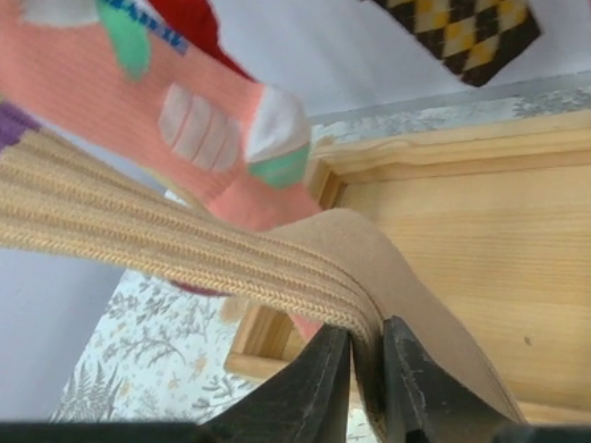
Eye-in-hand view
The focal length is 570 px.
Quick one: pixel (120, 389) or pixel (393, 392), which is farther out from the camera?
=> Pixel (120, 389).
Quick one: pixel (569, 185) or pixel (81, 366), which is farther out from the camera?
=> Pixel (81, 366).
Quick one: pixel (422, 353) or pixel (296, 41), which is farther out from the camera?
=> Pixel (296, 41).
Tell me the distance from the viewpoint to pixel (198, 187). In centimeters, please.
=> 37.9 cm.
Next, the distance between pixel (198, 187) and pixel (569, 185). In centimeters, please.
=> 28.0 cm.
